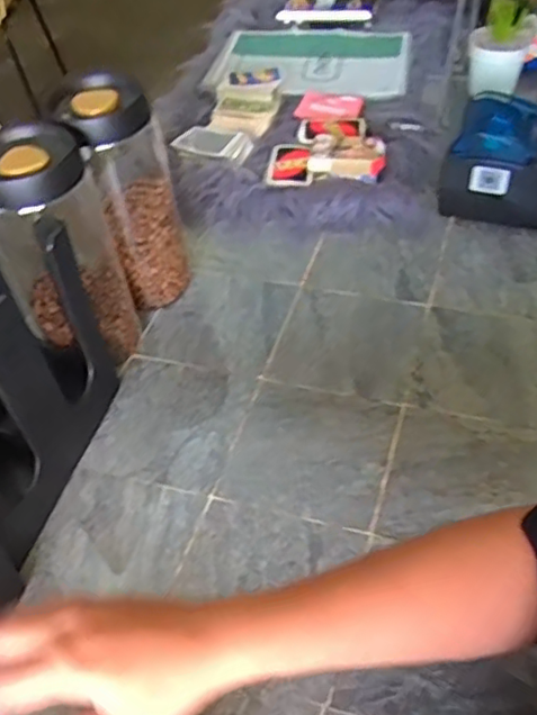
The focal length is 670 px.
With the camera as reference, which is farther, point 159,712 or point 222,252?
point 222,252

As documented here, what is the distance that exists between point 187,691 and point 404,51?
1.129 m

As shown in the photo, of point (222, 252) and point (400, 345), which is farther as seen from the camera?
point (222, 252)

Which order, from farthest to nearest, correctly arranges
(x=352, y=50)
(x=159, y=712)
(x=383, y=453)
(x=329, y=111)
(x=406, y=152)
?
(x=352, y=50)
(x=329, y=111)
(x=406, y=152)
(x=383, y=453)
(x=159, y=712)

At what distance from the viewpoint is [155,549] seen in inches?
22.57

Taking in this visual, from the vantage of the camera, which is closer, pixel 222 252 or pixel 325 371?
pixel 325 371

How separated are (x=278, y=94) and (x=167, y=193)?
1.416 ft

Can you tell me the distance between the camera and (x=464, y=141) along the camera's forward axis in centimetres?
81.0

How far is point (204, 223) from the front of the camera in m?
0.908

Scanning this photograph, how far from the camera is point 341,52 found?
123.2 cm

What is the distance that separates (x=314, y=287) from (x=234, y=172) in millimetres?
231

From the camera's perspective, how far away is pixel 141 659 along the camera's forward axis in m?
0.326

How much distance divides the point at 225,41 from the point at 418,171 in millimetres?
571

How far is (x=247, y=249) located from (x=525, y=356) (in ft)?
1.196

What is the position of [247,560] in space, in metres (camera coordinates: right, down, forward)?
(-0.018, 0.174, 0.556)

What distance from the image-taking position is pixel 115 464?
2.113 feet

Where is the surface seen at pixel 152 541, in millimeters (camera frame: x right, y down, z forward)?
(-102, 163, 579)

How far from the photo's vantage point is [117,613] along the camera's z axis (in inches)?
13.46

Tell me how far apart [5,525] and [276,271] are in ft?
1.442

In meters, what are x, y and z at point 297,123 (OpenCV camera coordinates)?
(0.044, -0.339, 1.015)

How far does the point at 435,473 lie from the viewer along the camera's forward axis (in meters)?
0.604

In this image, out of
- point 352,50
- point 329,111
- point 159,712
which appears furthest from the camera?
point 352,50

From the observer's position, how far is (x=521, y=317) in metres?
0.730
